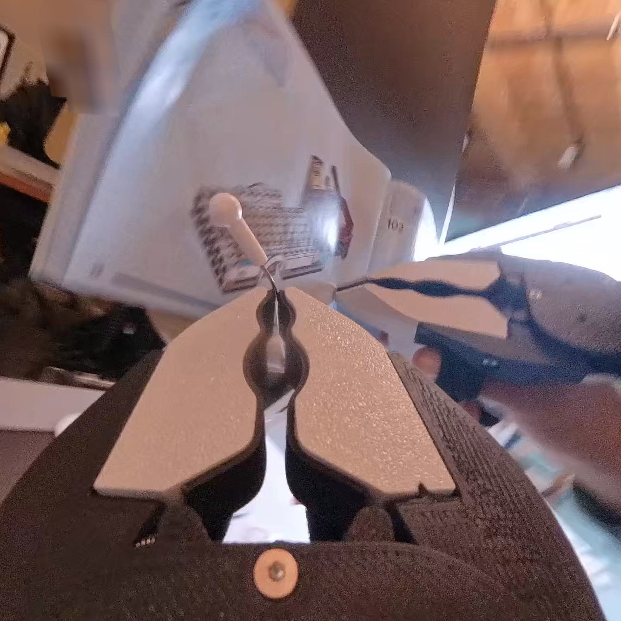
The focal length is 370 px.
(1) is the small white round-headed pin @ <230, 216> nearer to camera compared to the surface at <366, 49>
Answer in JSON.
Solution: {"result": true}
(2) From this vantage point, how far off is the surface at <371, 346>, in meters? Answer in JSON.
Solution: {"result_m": 0.099}
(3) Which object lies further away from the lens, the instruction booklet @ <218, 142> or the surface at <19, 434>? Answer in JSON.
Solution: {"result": "surface at <19, 434>"}
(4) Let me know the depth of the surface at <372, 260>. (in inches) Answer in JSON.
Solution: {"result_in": 10.3}
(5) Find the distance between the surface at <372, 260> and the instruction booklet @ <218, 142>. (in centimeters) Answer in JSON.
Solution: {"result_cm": 14.6}
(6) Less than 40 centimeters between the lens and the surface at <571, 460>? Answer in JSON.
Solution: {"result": true}
